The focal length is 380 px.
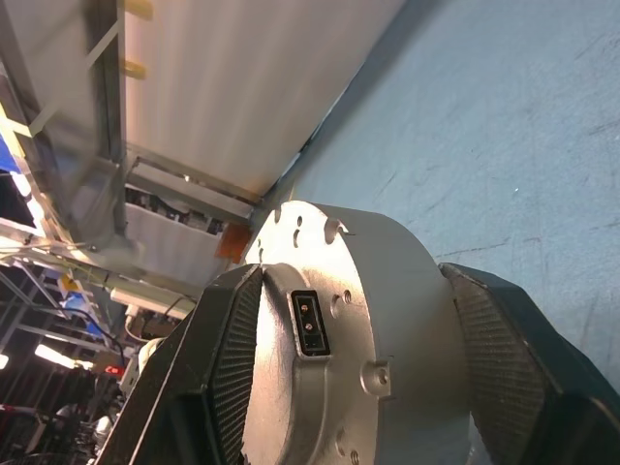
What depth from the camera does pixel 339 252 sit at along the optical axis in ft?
0.317

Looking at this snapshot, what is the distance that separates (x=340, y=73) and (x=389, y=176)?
0.392 meters

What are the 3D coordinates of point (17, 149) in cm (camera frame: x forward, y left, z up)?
(45.4, 34.9, 10.2)

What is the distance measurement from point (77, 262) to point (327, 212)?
0.885m

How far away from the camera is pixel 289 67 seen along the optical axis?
0.715 metres

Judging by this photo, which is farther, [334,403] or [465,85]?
[465,85]

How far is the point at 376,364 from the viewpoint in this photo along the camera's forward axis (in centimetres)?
8.0

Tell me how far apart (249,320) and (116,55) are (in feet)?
2.199

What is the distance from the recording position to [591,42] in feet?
0.690

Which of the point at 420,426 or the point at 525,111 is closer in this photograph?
the point at 420,426

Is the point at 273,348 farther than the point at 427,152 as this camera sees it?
No

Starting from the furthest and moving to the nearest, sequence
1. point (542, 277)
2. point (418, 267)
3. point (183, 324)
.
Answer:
point (542, 277), point (418, 267), point (183, 324)

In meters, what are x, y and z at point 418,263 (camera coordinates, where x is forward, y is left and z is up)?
(0.097, -0.028, -0.007)

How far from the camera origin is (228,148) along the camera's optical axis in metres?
0.927

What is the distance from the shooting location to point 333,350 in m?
0.091

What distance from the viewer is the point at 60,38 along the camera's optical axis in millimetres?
433

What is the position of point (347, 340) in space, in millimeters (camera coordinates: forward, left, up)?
(87, -9, -24)

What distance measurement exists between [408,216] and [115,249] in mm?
775

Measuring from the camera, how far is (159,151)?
0.971 m

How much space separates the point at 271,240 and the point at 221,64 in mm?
711

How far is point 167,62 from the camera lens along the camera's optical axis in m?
0.765

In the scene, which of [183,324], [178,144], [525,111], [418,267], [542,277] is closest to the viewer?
[183,324]

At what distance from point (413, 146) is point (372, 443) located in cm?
32.8
